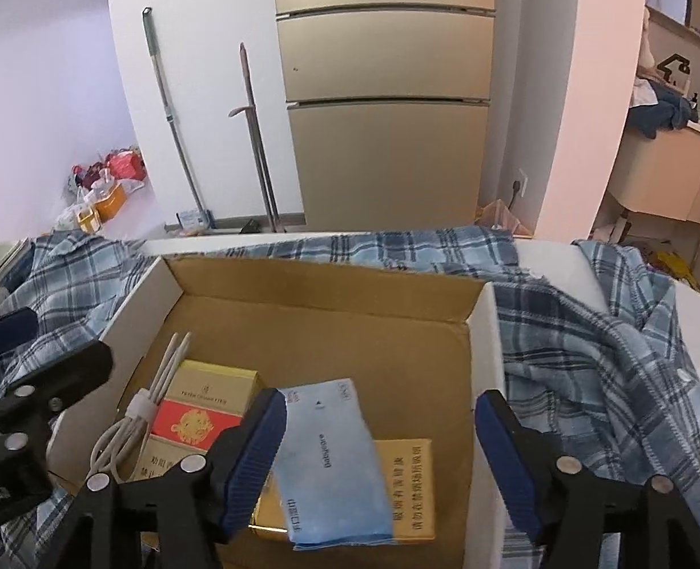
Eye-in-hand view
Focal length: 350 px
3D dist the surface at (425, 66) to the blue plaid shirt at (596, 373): 801 millimetres
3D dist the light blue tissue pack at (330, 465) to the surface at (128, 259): 309 millimetres
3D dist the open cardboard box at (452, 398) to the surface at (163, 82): 1649 millimetres
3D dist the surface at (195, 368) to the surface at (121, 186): 2715 millimetres
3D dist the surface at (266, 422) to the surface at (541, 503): 77 millimetres
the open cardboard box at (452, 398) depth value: 191 millimetres
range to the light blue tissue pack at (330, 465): 122 millimetres
